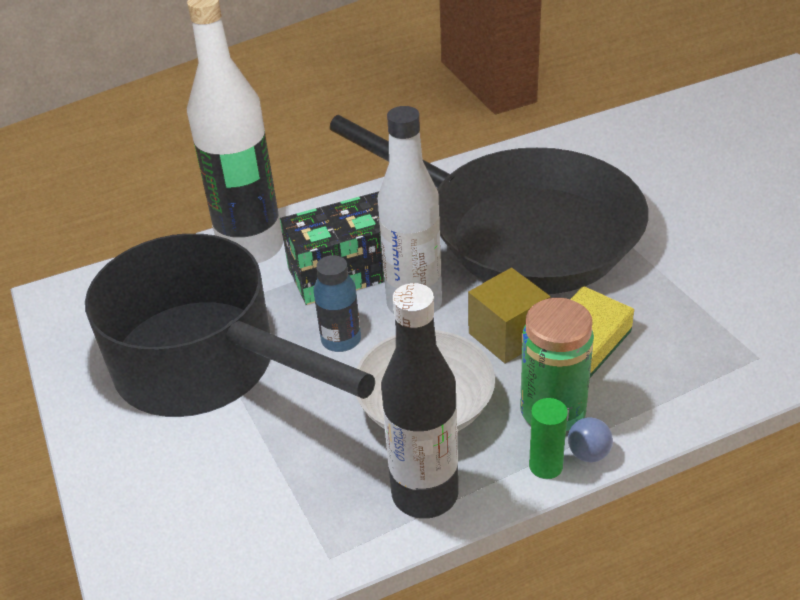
Q: How far is the ball at <590, 439> from me, looking through this camera?
A: roughly 88 centimeters
Q: Which of these is closer to the viewer: the jar at <557, 357> or point <349, 234>?
A: the jar at <557, 357>
Q: What's farther from the viewpoint: point <575, 177> or the bottle at <409, 211>?
A: point <575, 177>
Q: Could you work out the distance between the ball at <590, 439> and the jar at <557, 357>?
A: roughly 8 centimeters
Q: depth of point <454, 36>
A: roughly 310 centimeters
Q: What's the depth to point <254, 97>?
A: roughly 104 centimeters
